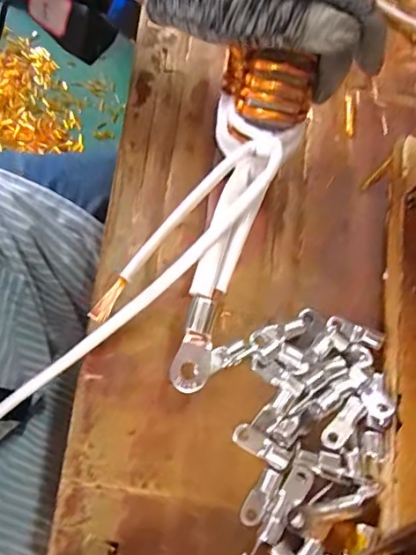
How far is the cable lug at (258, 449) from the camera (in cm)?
28.6
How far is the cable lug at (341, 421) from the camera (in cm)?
28.9
